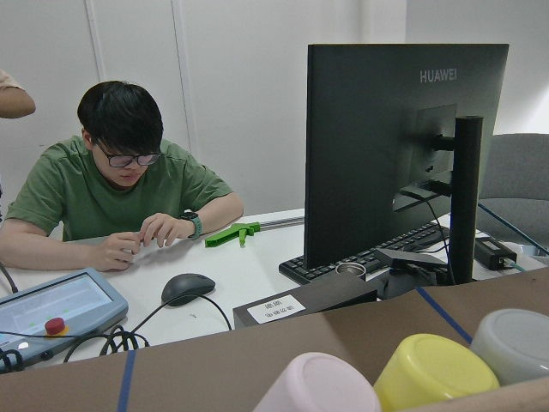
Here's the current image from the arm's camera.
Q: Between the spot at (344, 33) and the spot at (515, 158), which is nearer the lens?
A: The spot at (515, 158).
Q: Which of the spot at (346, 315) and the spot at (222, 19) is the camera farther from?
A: The spot at (222, 19).
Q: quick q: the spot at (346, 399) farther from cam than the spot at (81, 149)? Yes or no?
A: No.
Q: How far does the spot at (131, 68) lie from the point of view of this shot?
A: About 2.11 m.
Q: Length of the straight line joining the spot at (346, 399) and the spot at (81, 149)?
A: About 1.07 m.
